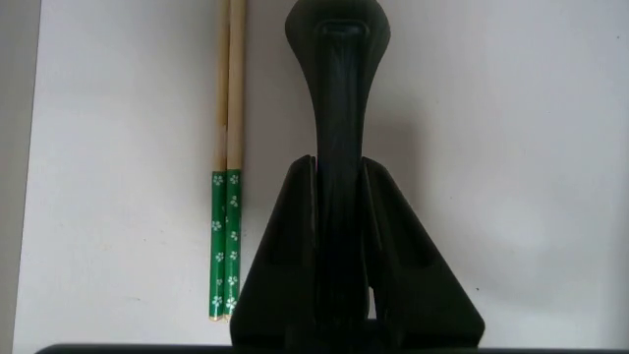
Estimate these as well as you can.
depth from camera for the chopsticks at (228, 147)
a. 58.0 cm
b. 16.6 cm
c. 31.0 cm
b.

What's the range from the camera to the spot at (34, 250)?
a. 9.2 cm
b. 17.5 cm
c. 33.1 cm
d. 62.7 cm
b.

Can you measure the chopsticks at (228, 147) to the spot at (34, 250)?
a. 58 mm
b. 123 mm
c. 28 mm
b.

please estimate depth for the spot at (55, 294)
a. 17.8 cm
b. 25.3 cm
a.

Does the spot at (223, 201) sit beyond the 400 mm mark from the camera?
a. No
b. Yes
a.

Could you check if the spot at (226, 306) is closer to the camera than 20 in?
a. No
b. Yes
b.

